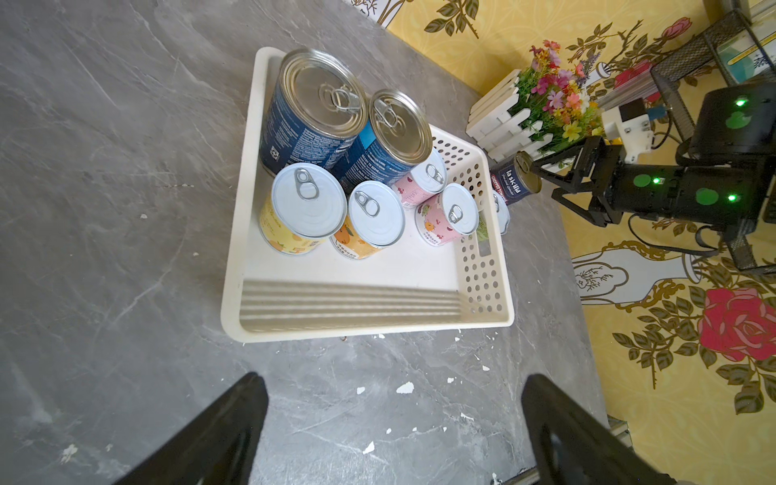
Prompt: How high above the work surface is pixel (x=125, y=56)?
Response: 0.0 cm.

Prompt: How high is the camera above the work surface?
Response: 30.5 cm.

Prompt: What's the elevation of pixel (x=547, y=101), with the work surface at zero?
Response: 14.8 cm.

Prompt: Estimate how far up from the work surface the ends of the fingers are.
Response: 21.6 cm.

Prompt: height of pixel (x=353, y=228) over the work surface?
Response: 5.8 cm.

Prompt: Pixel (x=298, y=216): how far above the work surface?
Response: 6.2 cm.

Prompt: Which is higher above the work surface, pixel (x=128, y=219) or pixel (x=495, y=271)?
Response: Pixel (x=495, y=271).

